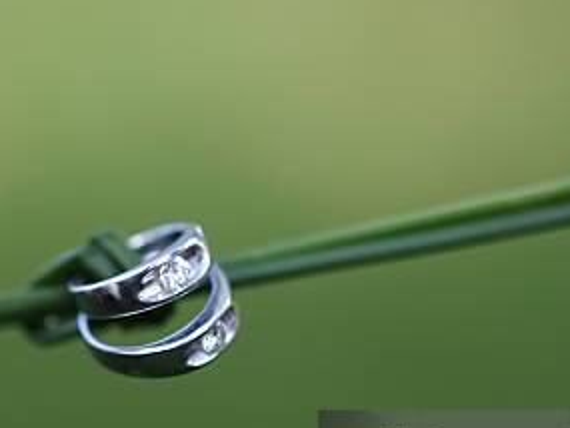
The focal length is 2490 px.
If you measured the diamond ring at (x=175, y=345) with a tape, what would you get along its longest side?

1.8 centimetres

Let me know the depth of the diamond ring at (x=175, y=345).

30.8 centimetres

